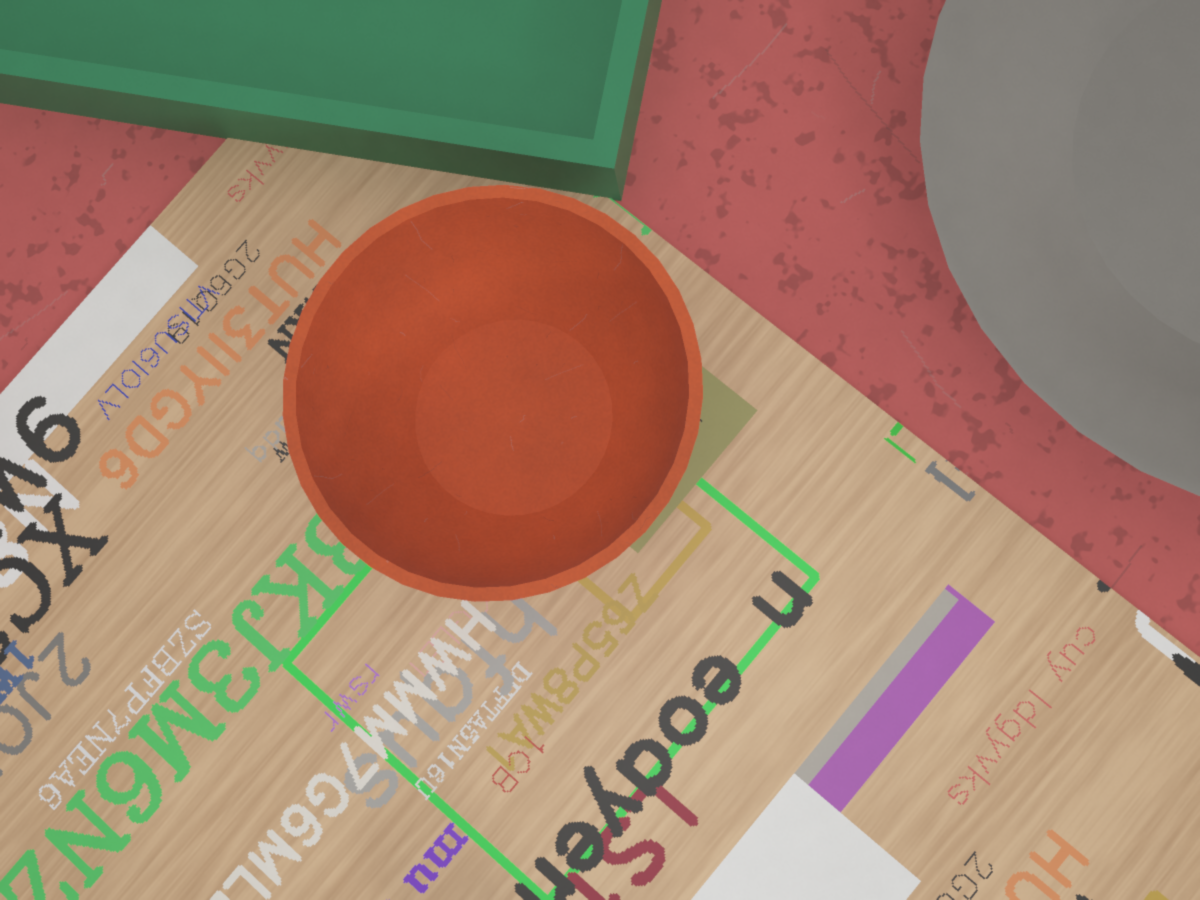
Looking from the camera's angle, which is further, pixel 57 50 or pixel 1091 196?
pixel 57 50

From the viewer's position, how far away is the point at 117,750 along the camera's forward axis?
326 mm

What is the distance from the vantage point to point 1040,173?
1.056 feet

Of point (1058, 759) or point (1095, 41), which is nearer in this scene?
point (1058, 759)

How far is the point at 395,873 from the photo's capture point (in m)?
0.32

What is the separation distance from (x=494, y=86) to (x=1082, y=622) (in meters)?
0.19

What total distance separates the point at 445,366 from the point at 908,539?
0.12 m

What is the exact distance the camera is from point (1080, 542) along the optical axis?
31.5 cm

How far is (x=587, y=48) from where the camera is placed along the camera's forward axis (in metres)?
0.34

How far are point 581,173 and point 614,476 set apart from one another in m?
0.07

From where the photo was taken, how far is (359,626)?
1.069 feet

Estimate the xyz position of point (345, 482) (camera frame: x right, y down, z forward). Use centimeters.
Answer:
(-5.8, 0.7, 30.8)

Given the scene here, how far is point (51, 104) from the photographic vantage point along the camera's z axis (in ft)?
1.15

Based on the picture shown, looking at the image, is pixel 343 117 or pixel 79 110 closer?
pixel 343 117

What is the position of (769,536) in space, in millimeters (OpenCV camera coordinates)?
(40, 21, 320)

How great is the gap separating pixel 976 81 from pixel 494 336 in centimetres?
12.9

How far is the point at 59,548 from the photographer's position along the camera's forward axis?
33.6 centimetres
